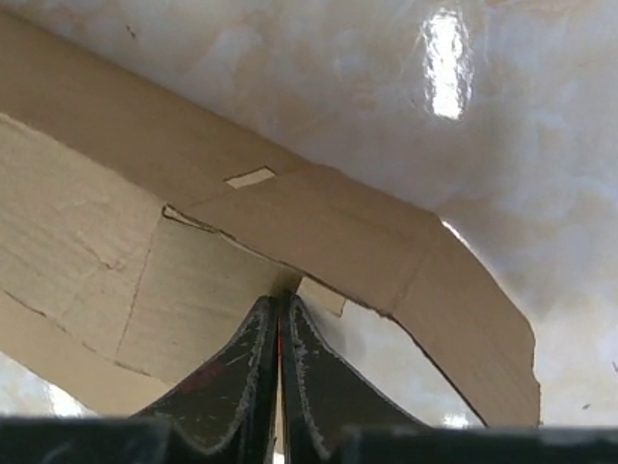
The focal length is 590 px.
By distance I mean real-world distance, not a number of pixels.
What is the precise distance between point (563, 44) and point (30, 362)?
1.023 feet

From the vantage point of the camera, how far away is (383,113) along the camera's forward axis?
0.201 m

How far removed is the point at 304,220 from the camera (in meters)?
0.156

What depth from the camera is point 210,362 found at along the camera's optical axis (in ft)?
0.324

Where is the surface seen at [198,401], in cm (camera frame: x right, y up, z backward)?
(-1.6, -2.4, -8.2)

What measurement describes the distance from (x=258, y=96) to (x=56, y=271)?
10.1 centimetres

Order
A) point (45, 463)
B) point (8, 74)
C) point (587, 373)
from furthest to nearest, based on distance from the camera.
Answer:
1. point (587, 373)
2. point (8, 74)
3. point (45, 463)

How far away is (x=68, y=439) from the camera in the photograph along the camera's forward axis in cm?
3.3

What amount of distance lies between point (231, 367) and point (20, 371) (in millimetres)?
302

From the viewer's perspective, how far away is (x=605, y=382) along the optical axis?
203mm

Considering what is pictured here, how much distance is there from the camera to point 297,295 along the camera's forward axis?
0.139 metres

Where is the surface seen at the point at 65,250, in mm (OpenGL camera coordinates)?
(-64, -5, -152)

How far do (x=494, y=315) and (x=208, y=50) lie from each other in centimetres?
13.9

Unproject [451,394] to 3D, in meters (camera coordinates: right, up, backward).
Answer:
(0.055, -0.063, -0.229)

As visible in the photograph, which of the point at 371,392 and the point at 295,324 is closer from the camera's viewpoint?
the point at 371,392

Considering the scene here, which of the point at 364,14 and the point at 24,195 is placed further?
the point at 364,14

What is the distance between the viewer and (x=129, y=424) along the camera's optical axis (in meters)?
0.034

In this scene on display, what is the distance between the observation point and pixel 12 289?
0.529 feet

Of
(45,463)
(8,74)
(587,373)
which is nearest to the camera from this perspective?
(45,463)

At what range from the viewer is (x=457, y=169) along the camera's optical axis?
0.198 metres

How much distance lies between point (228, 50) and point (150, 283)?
0.108m

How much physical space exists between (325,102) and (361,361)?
0.346ft

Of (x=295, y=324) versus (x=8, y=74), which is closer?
(x=295, y=324)
